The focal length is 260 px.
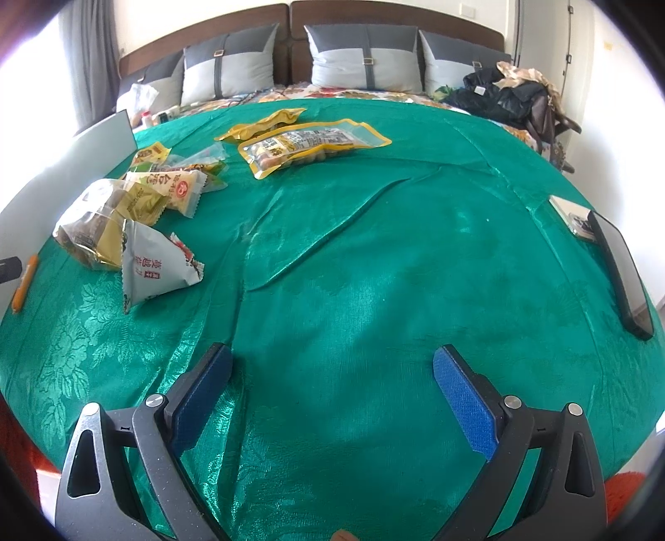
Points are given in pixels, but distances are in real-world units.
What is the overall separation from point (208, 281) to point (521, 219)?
26.1cm

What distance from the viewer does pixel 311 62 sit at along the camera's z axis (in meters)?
1.009

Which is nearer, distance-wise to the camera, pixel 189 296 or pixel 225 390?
pixel 225 390

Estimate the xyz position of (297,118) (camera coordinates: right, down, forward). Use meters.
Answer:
(-0.052, -0.258, 0.365)

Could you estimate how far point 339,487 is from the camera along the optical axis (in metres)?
0.076

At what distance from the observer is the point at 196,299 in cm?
13.7

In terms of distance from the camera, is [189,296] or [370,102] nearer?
[189,296]

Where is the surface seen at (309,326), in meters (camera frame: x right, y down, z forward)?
(-0.010, 0.025, 0.126)

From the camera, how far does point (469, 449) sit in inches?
3.21

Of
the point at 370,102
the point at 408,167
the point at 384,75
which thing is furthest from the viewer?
the point at 384,75

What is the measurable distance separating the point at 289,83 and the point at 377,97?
0.588 meters

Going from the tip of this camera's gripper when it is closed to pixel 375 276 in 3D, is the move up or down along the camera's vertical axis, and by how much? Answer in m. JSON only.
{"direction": "up", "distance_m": 0.036}

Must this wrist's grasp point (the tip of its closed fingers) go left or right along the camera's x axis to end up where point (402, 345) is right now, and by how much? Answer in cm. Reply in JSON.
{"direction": "right", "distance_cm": 3.5}

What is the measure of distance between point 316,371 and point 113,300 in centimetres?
15.3

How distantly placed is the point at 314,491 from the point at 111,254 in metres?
0.186

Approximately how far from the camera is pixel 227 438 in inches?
3.49

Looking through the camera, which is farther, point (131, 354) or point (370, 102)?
point (370, 102)

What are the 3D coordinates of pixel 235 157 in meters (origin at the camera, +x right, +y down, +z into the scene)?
(-0.111, -0.139, 0.267)

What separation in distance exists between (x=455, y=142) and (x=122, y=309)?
1.404 feet

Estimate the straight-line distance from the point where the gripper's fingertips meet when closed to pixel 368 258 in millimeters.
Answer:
59

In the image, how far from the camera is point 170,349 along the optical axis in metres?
0.115

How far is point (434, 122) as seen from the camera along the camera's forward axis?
37.6 centimetres

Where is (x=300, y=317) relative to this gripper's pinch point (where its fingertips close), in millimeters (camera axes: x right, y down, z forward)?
(-16, -15, 1)

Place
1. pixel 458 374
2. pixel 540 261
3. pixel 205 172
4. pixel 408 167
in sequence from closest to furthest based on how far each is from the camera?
pixel 458 374
pixel 540 261
pixel 205 172
pixel 408 167

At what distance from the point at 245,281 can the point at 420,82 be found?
139.5cm

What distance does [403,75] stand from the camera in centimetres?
94.4

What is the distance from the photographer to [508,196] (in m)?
0.212
